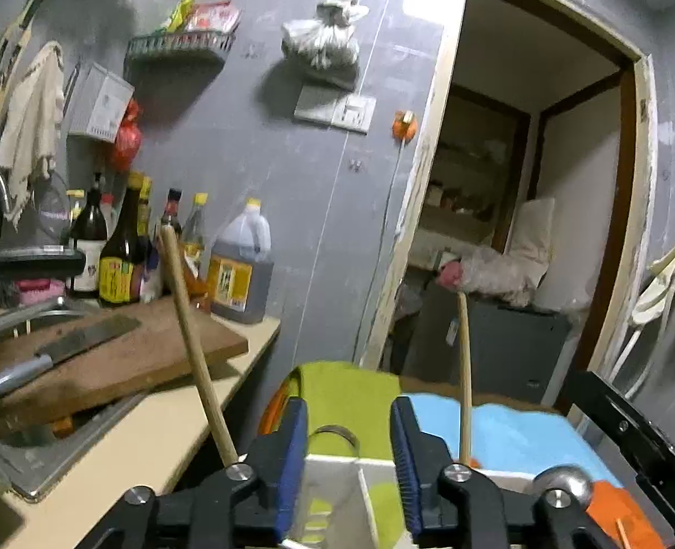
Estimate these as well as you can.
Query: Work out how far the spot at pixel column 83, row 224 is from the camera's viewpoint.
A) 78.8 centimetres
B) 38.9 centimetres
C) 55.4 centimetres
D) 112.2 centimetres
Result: C
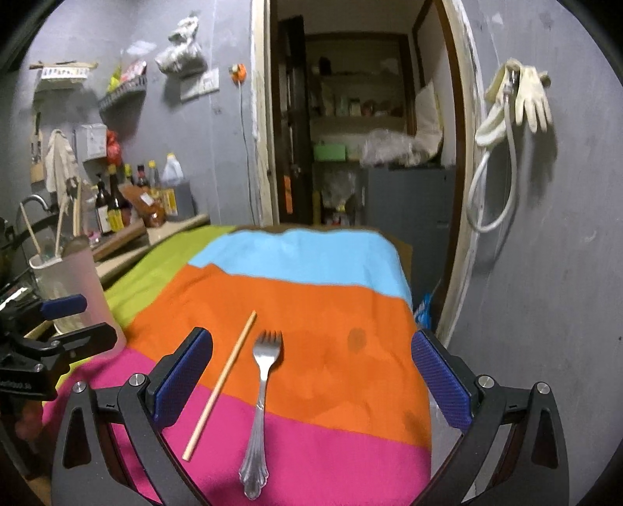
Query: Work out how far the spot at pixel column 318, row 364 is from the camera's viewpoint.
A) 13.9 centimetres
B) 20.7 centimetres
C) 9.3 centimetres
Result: B
